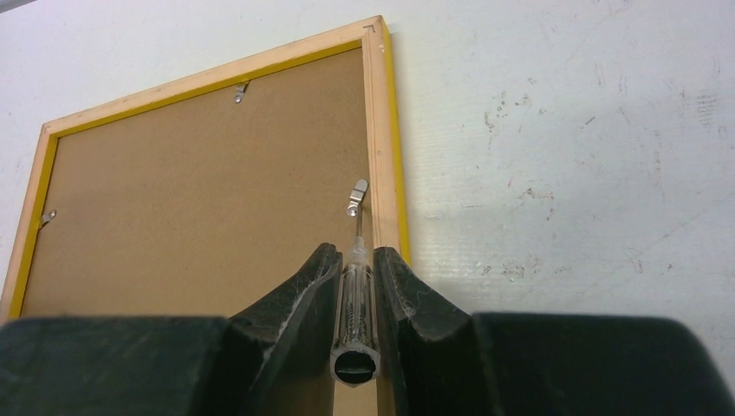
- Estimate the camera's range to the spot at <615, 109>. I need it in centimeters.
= 19.8
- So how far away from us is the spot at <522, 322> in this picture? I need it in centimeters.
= 3.3
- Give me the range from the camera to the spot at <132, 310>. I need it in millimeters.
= 266
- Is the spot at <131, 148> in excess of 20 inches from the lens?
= No.
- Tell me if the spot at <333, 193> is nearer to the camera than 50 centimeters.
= Yes.
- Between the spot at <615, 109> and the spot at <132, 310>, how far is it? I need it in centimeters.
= 33.2
